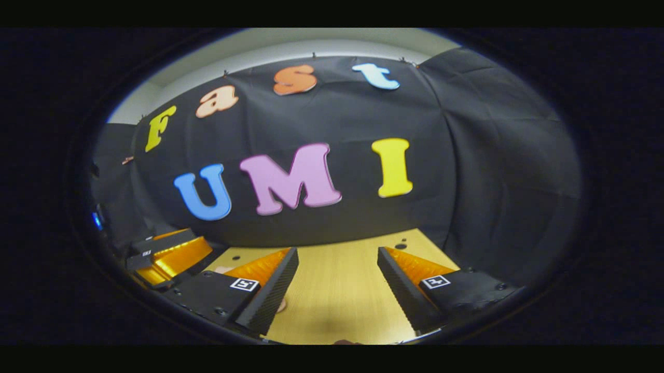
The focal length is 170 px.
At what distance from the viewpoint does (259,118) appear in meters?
0.570

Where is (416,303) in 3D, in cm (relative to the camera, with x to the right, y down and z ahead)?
(4.6, 7.1, 6.1)

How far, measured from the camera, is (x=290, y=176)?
631 mm

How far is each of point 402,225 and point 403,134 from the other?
19.79 inches

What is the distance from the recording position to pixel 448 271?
0.084 meters

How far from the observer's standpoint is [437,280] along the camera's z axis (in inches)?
2.76

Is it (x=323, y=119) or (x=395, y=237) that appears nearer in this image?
(x=323, y=119)

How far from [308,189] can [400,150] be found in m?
0.442

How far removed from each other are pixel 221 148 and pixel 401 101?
2.747 feet

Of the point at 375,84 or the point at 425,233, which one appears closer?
the point at 375,84

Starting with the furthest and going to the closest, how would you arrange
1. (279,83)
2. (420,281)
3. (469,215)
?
1. (469,215)
2. (279,83)
3. (420,281)

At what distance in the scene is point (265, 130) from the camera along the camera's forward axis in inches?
22.95

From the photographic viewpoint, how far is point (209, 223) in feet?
2.019

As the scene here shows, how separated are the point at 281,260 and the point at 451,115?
3.271 feet

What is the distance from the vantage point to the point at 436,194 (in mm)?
752

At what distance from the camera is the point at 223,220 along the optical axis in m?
0.628

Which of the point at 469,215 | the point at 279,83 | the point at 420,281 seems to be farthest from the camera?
the point at 469,215

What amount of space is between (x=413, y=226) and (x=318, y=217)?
0.501 m

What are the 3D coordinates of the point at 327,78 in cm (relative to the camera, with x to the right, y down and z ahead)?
(-2.3, -56.6, 57.0)

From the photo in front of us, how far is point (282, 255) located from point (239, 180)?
0.593m

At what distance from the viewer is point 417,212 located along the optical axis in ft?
2.494

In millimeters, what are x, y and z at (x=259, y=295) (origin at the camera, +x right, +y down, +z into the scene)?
(-41, 66, 68)

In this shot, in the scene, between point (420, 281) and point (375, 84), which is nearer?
point (420, 281)
